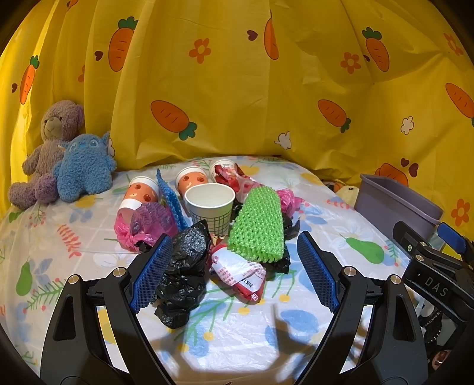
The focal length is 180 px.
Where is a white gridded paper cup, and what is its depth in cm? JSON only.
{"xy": [203, 206], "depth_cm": 21.9}
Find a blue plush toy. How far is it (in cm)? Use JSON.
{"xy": [86, 167], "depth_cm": 33.7}
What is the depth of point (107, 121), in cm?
42.1
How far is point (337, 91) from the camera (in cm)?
49.9
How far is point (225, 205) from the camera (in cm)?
22.5
